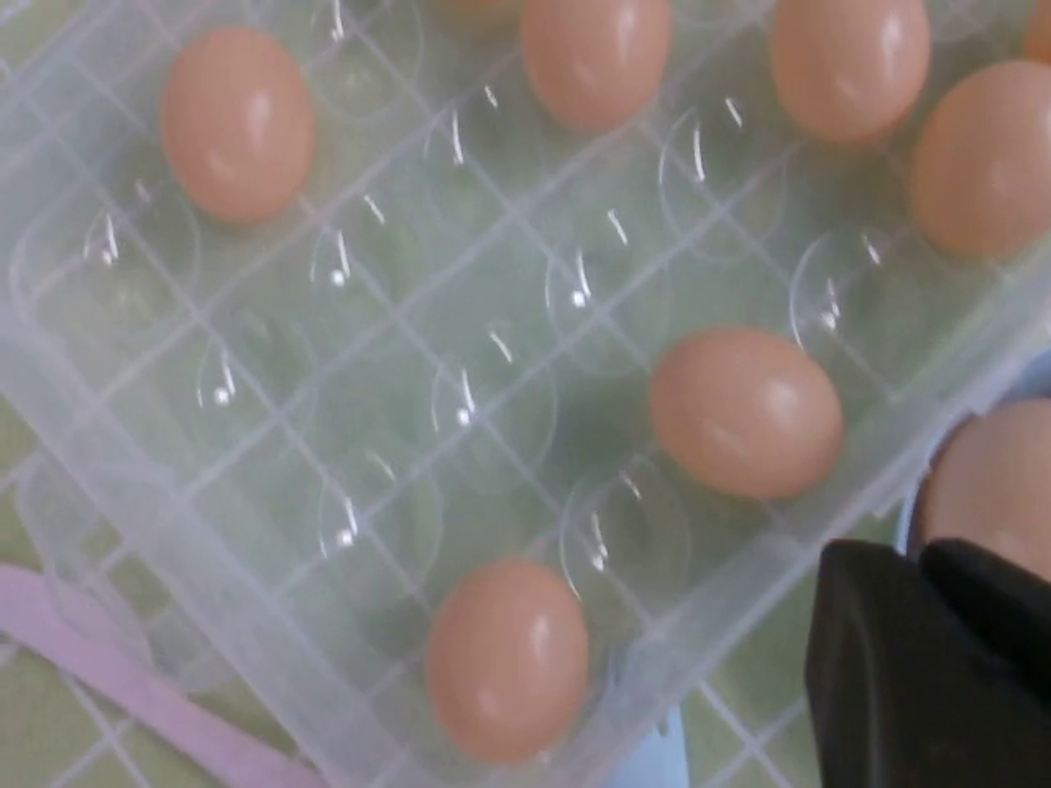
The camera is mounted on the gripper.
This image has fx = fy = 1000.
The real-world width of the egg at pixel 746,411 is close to 5.1 cm.
